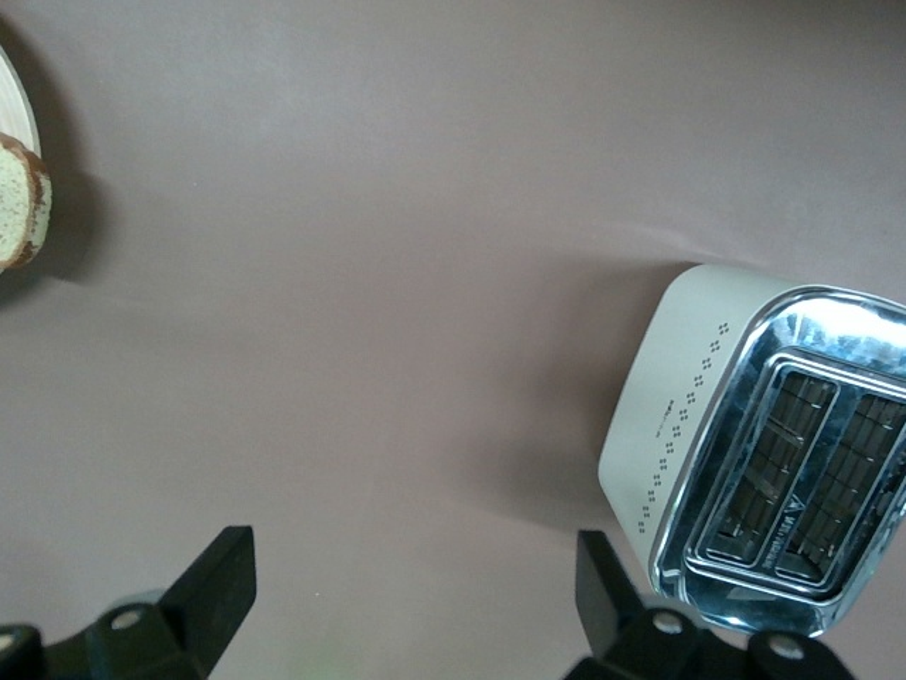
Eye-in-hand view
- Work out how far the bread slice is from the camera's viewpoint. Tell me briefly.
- The distance from the camera to the bread slice is 43.5 cm.
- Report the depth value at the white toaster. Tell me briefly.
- From the lens, the white toaster is about 38.0 cm away.
